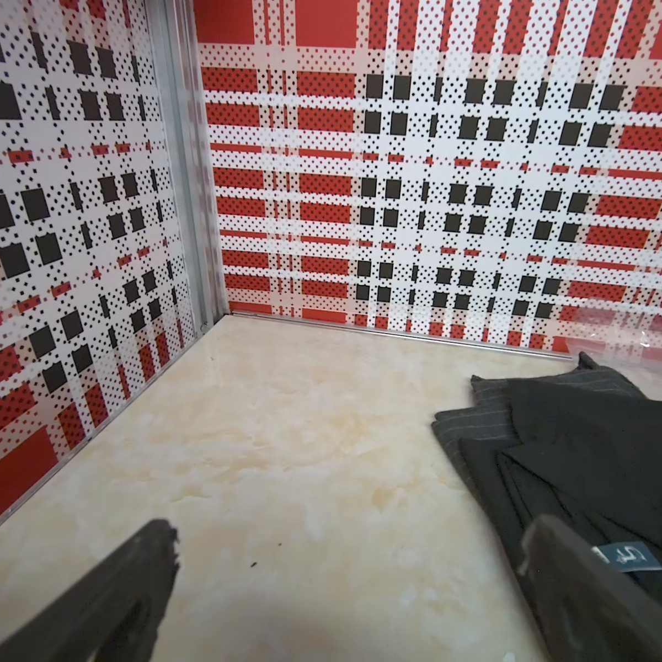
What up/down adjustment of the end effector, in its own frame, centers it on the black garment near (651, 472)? down 12.1 cm
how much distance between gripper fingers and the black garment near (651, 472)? 28.4 cm
